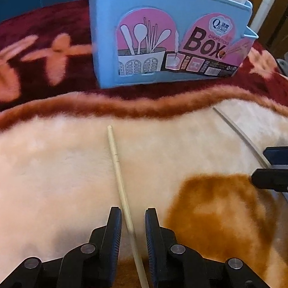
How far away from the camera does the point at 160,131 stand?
6.12 inches

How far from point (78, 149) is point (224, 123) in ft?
0.449

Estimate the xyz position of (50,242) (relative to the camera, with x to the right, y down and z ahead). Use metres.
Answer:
(-0.064, 0.066, 0.102)

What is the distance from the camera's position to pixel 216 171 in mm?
146

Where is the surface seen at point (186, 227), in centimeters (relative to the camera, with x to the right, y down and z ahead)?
(3.1, 5.9, 12.1)

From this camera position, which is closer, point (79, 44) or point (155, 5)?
point (155, 5)

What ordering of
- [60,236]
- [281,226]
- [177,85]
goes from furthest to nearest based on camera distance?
[177,85] → [281,226] → [60,236]

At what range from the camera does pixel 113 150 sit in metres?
0.140

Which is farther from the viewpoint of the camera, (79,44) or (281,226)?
(79,44)

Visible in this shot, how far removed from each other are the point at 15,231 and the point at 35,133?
8.1 cm

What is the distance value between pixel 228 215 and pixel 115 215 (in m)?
0.090

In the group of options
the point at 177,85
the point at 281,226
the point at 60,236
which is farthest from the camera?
the point at 177,85

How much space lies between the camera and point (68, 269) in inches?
2.21

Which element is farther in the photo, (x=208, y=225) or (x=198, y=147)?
(x=198, y=147)

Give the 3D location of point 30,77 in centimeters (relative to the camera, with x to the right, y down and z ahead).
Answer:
(-12.7, -8.0, 17.4)

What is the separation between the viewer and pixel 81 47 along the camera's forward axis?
0.205 metres

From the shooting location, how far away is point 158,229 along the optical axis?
89 mm

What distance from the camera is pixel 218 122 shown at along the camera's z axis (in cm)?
17.1

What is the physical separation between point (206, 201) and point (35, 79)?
0.210 metres

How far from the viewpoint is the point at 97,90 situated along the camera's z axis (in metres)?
0.169

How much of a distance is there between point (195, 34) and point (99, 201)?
0.528 feet

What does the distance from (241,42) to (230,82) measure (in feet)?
0.191

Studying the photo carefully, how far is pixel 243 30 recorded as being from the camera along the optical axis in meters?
0.150
